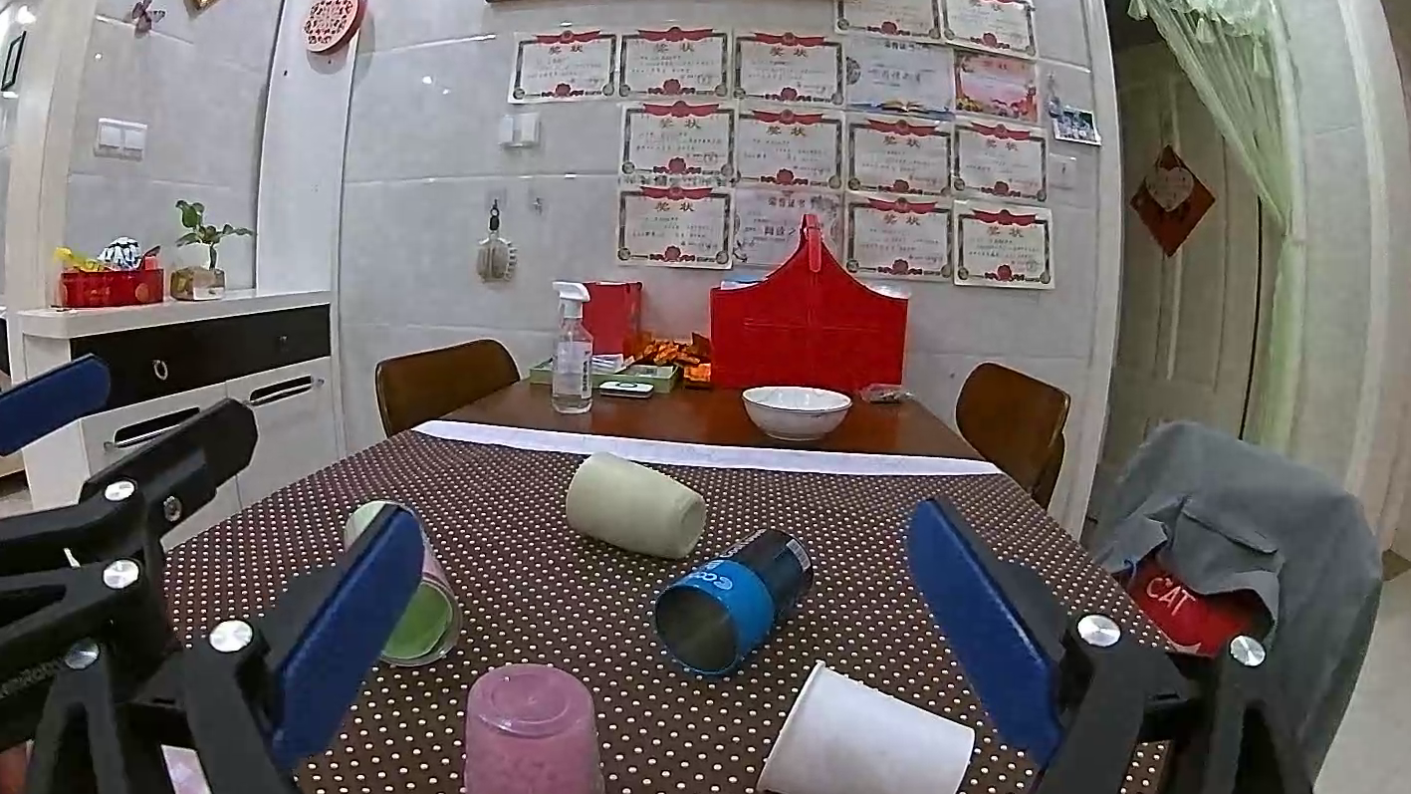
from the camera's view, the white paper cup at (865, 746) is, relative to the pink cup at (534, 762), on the right.
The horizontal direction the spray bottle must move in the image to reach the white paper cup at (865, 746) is right.
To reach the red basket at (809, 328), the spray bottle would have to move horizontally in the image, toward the right.
